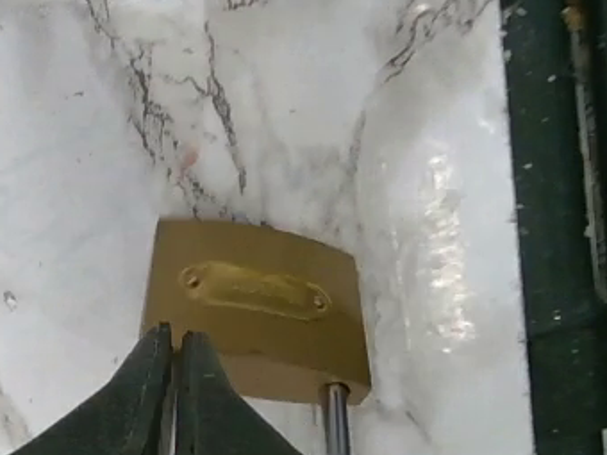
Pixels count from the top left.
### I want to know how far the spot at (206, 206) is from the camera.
It's roughly 20.1 centimetres from the lens.

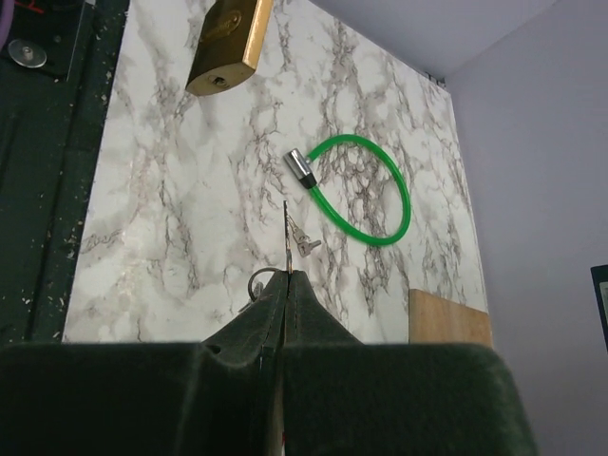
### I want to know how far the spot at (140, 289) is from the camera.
It's roughly 36.8 centimetres from the lens.

